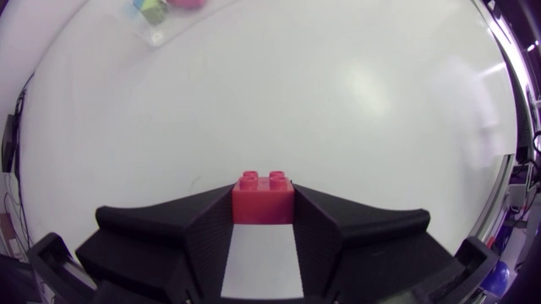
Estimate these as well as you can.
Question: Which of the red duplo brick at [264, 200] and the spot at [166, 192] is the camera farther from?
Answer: the spot at [166, 192]

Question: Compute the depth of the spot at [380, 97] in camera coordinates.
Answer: 16.9 centimetres

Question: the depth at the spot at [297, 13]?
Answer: 18.7 centimetres

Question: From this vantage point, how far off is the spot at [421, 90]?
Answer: 16.8 centimetres

